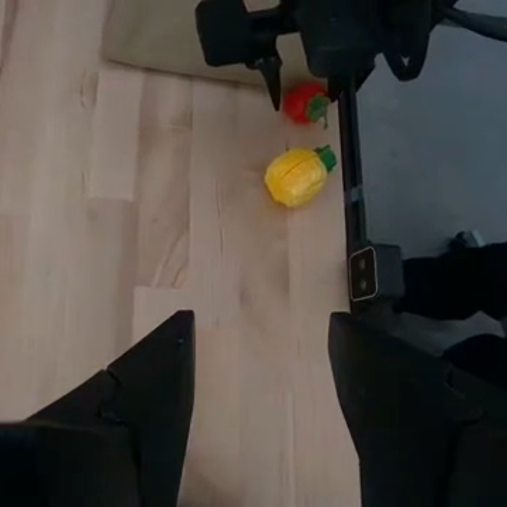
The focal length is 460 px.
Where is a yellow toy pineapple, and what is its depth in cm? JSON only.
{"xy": [297, 171], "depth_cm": 40.0}
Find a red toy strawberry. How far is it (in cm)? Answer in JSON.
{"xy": [307, 100], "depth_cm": 43.7}
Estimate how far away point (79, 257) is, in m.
0.397
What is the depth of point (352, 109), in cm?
47.1
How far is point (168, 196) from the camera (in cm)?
42.1
